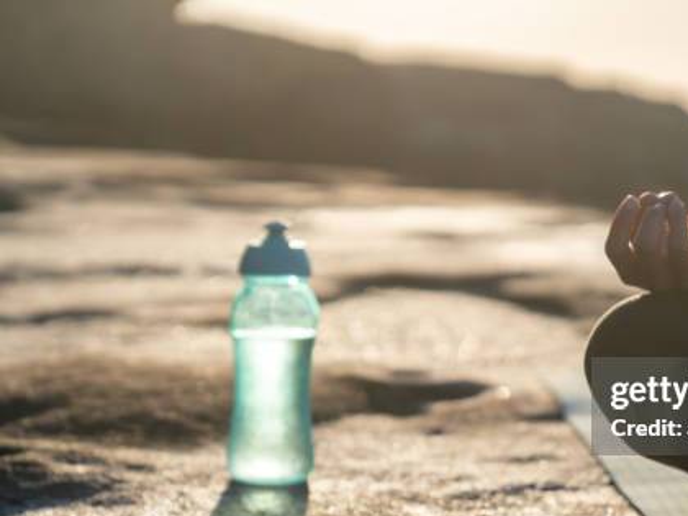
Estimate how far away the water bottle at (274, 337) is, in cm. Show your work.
Endpoints: (277, 220), (265, 487)
Actual span ≈ 21.9 cm
Span in the image = √((277 - 265)² + (487 - 220)²) = 267 px
Focal length ≈ 3130 px
Distance = focal length × actual span / span in the image = 3130 × 21.9 / 267 = 256.7 cm
